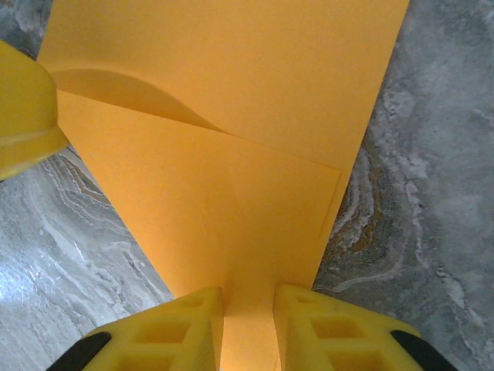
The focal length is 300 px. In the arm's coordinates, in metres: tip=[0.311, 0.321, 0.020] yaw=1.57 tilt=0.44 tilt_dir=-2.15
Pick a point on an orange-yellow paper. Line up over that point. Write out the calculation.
Orange-yellow paper: at (232, 212)
Where the gripper would land: (252, 298)
Gap right in the picture ≈ -0.005 m
Gap up in the picture ≈ 0.028 m
Picture right, in the arm's axes = (cos(yaw), sin(yaw)) = (cos(1.57), sin(1.57)) = (0.001, 1.000)
Picture up, in the arm's axes = (-sin(yaw), cos(yaw)) = (-1.000, 0.001)
Move = gap right × picture right + gap up × picture up = -0.005 × (0.001, 1.000) + 0.028 × (-1.000, 0.001) = (-0.028, -0.005) m
Goal = tip + move = (0.311, 0.321) + (-0.028, -0.005) = (0.283, 0.316) m
Distance to move = √((-0.028)² + (-0.005)²) = 0.028 m
Already lined up (within 0.02 m)? 0.028 ≥ 0.02, so no
